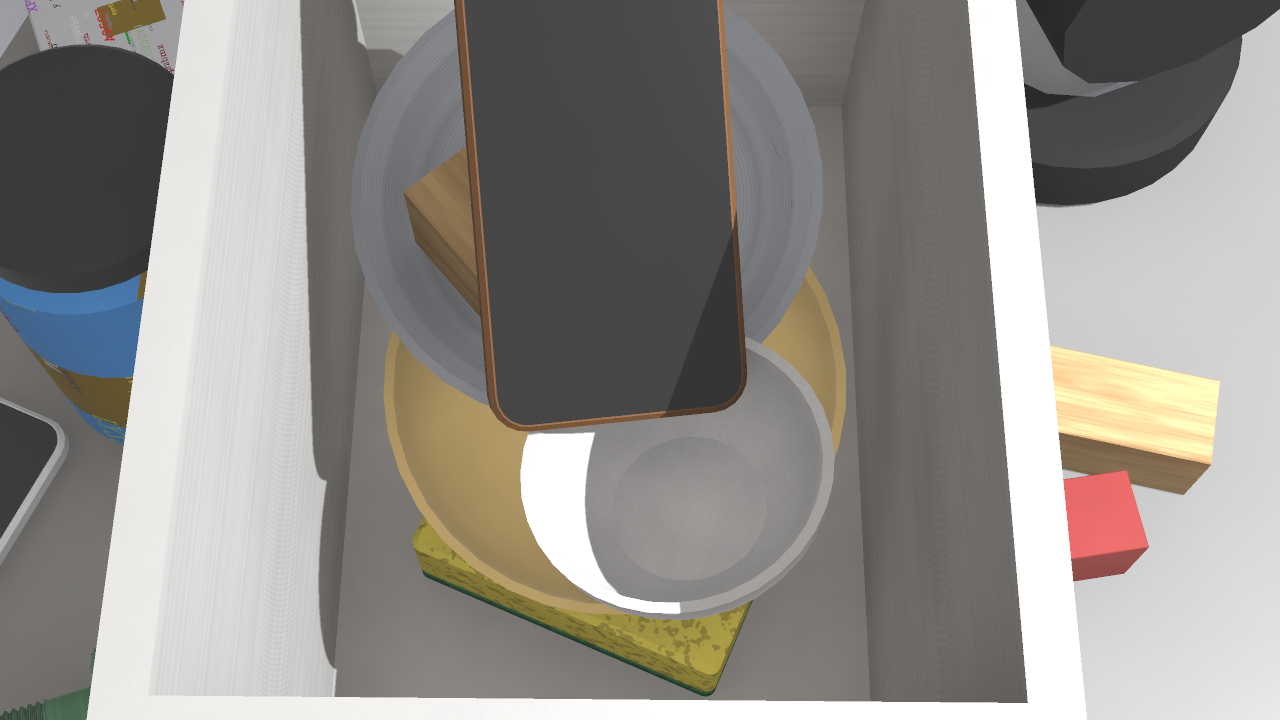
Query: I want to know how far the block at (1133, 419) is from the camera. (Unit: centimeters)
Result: 57.4
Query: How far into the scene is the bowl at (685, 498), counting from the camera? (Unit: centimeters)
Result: 48.3
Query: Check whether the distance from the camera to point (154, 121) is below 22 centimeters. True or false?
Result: false
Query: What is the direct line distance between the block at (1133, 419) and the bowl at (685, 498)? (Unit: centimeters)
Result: 17.8
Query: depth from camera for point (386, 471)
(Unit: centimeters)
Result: 59.3
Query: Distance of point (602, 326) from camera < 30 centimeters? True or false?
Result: false
